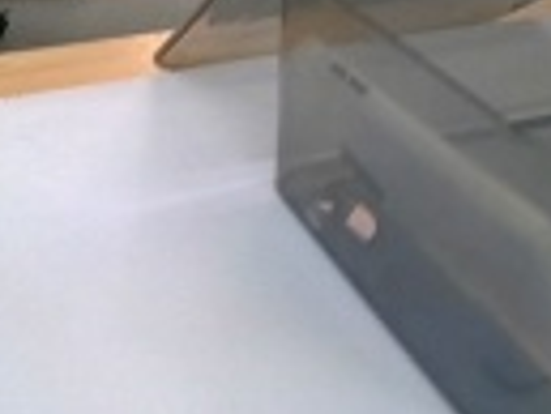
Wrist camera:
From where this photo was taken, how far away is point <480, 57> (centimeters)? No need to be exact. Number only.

42

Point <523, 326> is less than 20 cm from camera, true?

No.

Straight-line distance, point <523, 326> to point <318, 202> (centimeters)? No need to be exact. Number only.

11

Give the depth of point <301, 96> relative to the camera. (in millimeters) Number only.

336

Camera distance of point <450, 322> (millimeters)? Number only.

279

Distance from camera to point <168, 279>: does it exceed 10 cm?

Yes.

